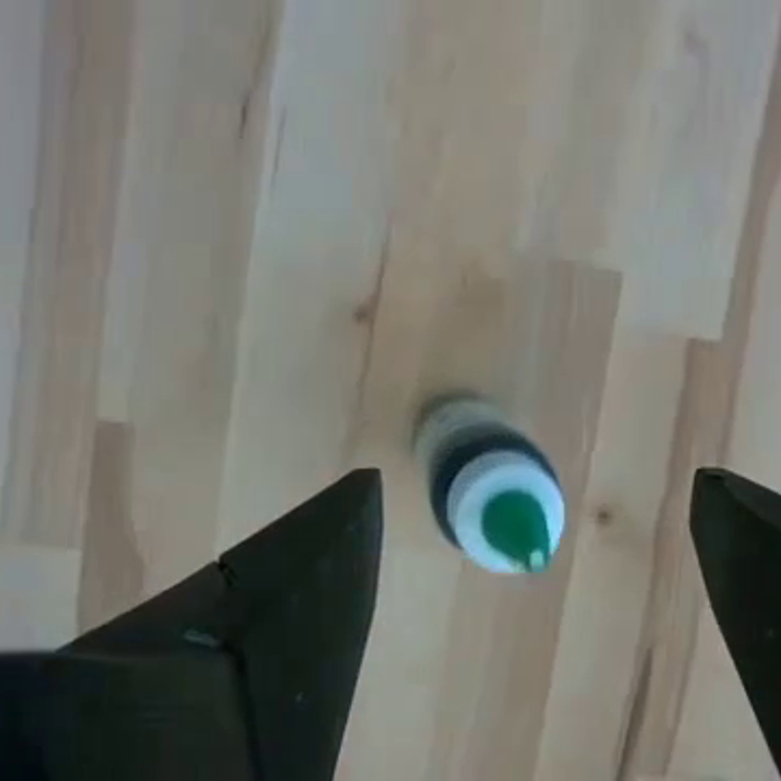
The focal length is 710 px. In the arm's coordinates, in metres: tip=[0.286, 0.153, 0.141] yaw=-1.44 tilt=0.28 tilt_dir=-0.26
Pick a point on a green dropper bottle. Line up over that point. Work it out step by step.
Green dropper bottle: pixel (495, 489)
Going straight down, the gripper lands at: (470, 393)
Gap right in the image ≈ -0.002 m
Gap up in the image ≈ -0.012 m
Image right, in the arm's axes = (cos(yaw), sin(yaw)) = (cos(-1.44), sin(-1.44)) = (0.130, -0.991)
Image up, in the arm's axes = (-sin(yaw), cos(yaw)) = (0.991, 0.130)
Move = gap right · image right + gap up · image up = -0.002 · (0.130, -0.991) + (-0.012) · (0.991, 0.130) = (-0.012, 0.000) m
Goal = tip + move = (0.286, 0.153) + (-0.012, 0.000) = (0.274, 0.153) m
Distance to move = √((-0.012)² + 0.000²) = 0.012 m
Lined up already (within 0.02 m)? 0.012 < 0.02, so yes
